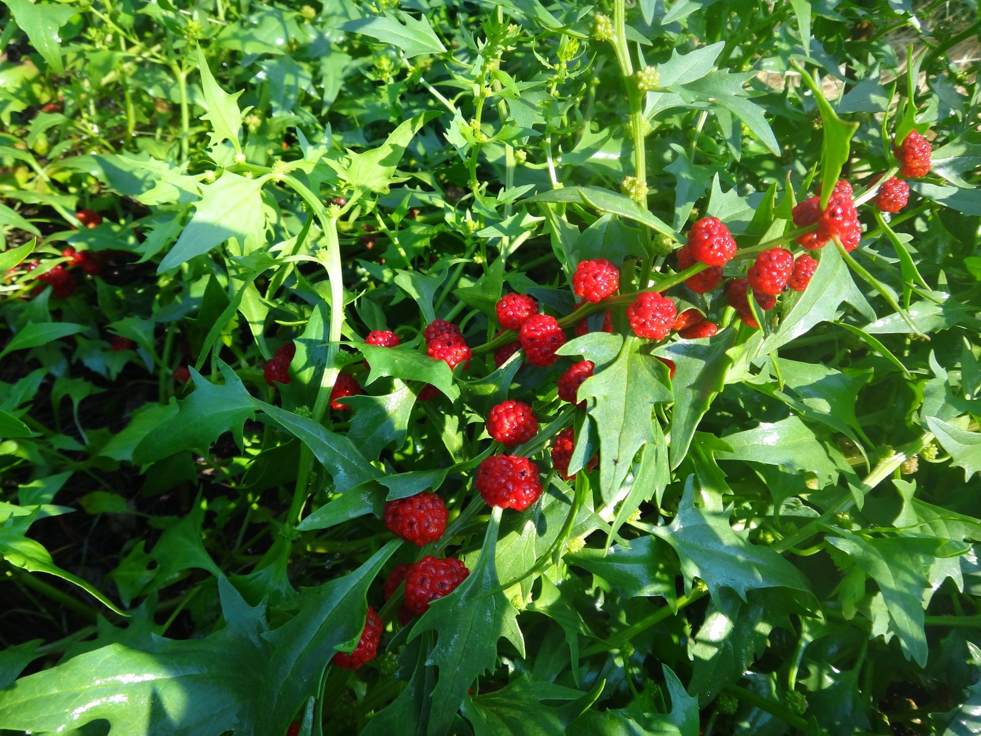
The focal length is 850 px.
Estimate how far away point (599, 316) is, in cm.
20.3
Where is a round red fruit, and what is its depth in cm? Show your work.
Pixel: (432, 581)
Edge pixels: (405, 601), (460, 561)
Apparent size = √((460 - 405)² + (601 - 561)²) = 68 px
Real size ≈ 1.5 cm
Depth = focal length · real size / apparent size = 850 · 1.5 / 68 = 18.8 cm
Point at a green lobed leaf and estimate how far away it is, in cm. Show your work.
Pixel: (624, 409)
Edge pixels: (608, 501), (635, 339)
Apparent size = √((635 - 608)² + (501 - 339)²) = 164 px
Real size ≈ 3.4 cm
Depth = focal length · real size / apparent size = 850 · 3.4 / 164 = 17.6 cm
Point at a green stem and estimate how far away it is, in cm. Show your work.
Pixel: (847, 495)
Edge pixels: (778, 551), (931, 434)
Apparent size = √((931 - 778)² + (551 - 434)²) = 193 px
Real size ≈ 5.2 cm
Depth = focal length · real size / apparent size = 850 · 5.2 / 193 = 22.9 cm
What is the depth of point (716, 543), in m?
0.215
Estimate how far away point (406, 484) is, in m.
0.194
